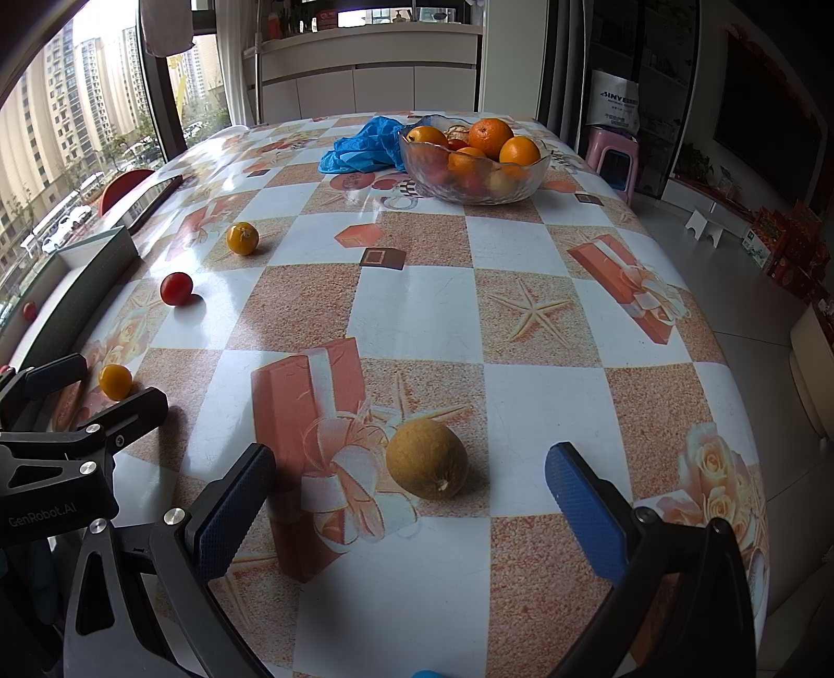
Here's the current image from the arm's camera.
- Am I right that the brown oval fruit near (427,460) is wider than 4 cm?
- no
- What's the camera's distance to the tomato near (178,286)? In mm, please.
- 159 mm
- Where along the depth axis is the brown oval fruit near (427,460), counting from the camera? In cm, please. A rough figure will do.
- 9 cm
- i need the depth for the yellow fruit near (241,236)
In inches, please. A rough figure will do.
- 7 in
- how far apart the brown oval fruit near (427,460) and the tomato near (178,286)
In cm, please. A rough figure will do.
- 18 cm
